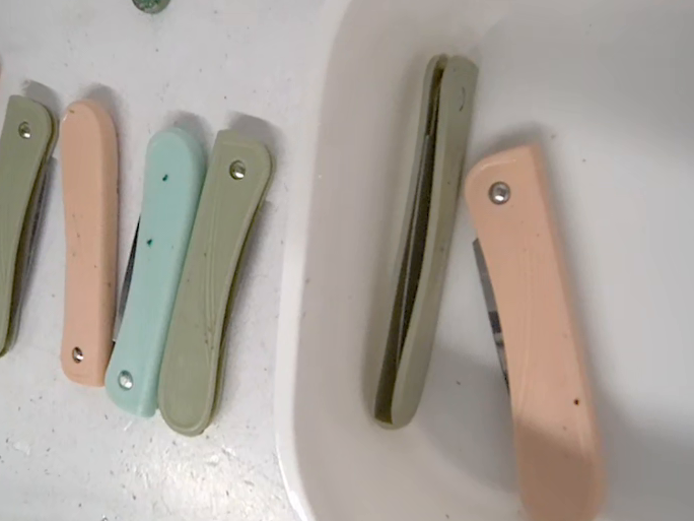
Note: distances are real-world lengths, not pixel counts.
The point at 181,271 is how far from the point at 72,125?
It comes to 6.9 centimetres.
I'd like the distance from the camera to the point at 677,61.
Estimated at 19.5 centimetres.
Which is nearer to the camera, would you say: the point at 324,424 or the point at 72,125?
The point at 324,424 sits closer.
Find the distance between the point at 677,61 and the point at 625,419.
Around 9.2 centimetres, point to point.
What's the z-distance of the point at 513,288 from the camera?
19.9 centimetres.
